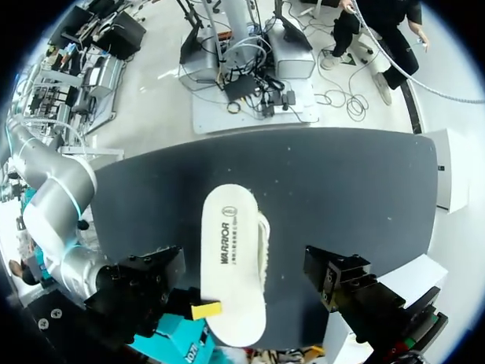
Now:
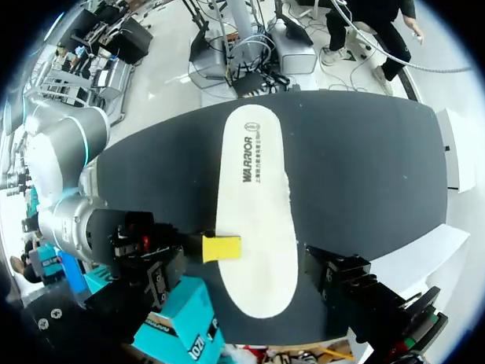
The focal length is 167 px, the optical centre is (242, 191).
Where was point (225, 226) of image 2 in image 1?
[208, 293]
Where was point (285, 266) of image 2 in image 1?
[255, 318]
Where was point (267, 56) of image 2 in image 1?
[262, 60]
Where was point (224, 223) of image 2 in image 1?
[207, 292]
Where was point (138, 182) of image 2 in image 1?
[130, 211]
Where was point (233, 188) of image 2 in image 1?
[213, 267]
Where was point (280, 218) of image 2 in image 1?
[251, 289]
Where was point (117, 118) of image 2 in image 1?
[108, 117]
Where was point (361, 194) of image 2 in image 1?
[339, 237]
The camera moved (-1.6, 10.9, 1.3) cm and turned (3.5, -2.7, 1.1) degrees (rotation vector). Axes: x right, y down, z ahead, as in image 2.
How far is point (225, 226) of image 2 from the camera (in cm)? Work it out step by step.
In image 1: (208, 293)
Lens distortion: too large to triangulate
Depth: about 16.3 cm
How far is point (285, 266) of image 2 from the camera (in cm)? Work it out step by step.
In image 1: (255, 318)
Lens distortion: too large to triangulate
Depth: about 15.8 cm
